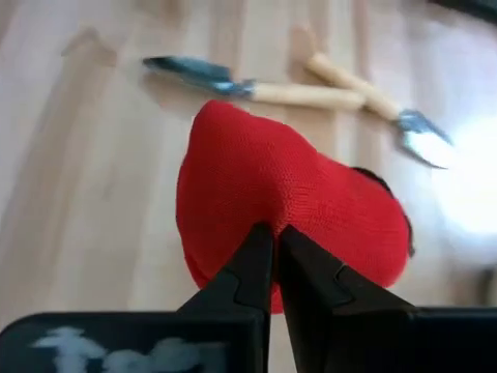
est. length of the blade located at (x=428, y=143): 6.7 centimeters
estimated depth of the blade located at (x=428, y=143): 30.6 centimeters
